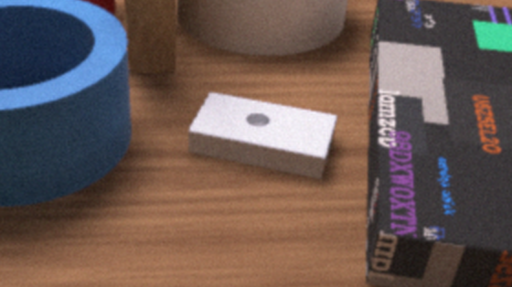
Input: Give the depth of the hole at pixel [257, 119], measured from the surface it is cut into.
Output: 0.005 m
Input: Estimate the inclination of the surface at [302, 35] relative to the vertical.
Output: 0°
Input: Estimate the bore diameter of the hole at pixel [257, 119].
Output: 0.011 m
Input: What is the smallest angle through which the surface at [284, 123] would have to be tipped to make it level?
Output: 0°
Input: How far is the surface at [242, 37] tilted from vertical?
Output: 0°
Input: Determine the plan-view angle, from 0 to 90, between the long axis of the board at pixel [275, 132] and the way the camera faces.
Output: 79°
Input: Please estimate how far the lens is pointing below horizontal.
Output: 36°
